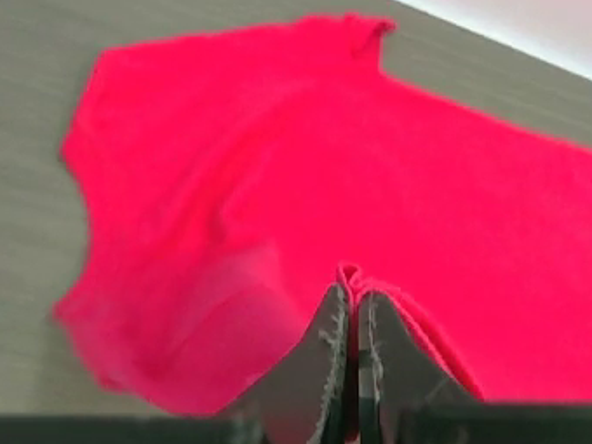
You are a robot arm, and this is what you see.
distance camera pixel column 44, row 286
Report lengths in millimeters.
441 mm
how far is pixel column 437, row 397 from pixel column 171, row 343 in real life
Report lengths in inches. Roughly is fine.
14 in
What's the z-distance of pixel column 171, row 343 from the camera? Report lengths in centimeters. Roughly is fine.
44 cm
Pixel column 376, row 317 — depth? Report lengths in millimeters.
123 mm
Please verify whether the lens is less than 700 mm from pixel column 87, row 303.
yes
